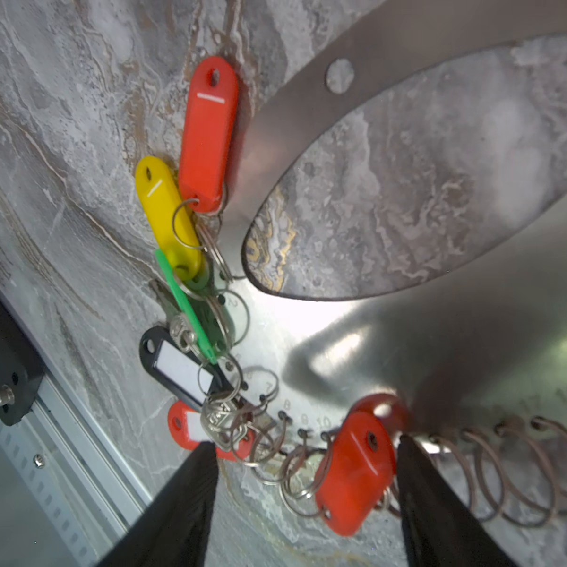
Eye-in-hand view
With col = int(2 * x / width), which index would the black tag at x=176, y=363 get, column 1 or column 0?
a. column 0 b. column 1

a.

Trimming the picture strip by strip from its bottom, does the yellow tag at x=167, y=216 survive longer than the green tag at x=185, y=304?
a. yes b. no

a.

